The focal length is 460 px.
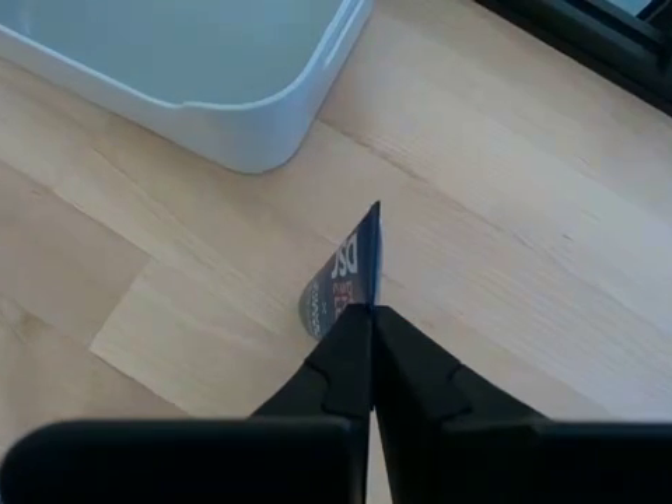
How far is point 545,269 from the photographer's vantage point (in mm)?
212

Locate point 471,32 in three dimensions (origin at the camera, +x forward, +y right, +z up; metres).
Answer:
(0.228, 0.068, 0.110)

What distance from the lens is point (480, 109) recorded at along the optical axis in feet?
0.73

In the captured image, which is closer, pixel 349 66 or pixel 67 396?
pixel 67 396

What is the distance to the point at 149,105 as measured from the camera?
0.15 metres

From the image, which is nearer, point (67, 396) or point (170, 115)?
point (170, 115)

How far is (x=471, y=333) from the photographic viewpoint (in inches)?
8.03

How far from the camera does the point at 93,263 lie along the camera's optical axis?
19.5 centimetres

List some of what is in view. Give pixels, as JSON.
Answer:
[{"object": "dark wedge", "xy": [353, 273]}]

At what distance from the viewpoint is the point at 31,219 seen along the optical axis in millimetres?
195

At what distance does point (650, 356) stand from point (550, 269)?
0.06m

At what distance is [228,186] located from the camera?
0.674 feet

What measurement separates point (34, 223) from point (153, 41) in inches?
3.89

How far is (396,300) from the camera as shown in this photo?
204 millimetres

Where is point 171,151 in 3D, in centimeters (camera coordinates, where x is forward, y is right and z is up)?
(20.5, -7.5, 4.6)

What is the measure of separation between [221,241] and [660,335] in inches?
8.11

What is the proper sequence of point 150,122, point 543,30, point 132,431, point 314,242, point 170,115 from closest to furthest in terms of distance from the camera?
1. point 132,431
2. point 170,115
3. point 150,122
4. point 314,242
5. point 543,30

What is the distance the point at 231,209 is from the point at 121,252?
2.02 inches
